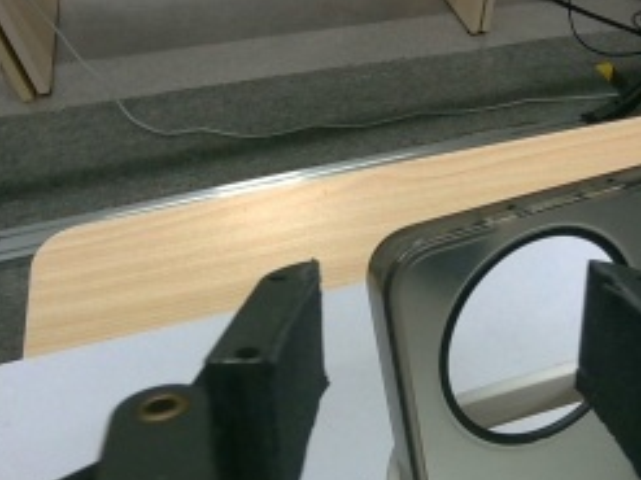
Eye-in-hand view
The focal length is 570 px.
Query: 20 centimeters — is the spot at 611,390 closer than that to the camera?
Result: Yes.
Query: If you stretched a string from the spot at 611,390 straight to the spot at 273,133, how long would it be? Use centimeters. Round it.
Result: Best guess: 138 centimeters.
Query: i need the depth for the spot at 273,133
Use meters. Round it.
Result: Looks like 1.43 meters.
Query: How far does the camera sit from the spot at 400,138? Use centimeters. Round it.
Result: I'd say 138 centimeters.
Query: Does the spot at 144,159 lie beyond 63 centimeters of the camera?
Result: Yes.
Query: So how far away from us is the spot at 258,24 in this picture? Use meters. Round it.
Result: Around 1.77 meters.
